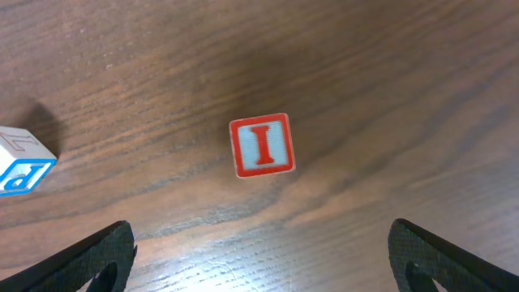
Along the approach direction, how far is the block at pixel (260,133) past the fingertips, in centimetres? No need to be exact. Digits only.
5
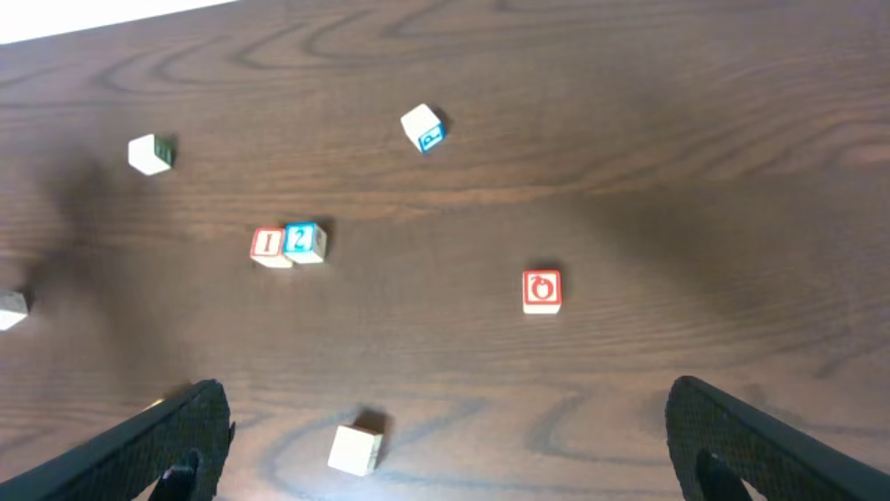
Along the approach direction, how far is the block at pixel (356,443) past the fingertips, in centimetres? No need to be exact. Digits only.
19
